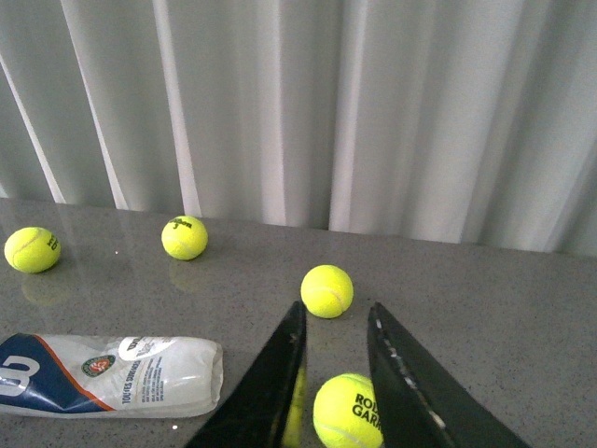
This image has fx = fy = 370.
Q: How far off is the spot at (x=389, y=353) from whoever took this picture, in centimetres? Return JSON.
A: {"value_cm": 7.9}
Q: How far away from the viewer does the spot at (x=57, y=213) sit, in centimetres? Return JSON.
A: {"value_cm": 71.2}
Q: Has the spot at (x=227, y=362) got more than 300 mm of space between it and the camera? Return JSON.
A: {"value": true}
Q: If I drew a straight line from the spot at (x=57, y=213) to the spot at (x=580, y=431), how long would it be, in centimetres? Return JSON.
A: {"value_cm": 85.3}
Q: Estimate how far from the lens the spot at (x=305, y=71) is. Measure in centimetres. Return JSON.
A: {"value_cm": 54.9}
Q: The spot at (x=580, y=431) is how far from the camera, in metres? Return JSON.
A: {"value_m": 0.361}
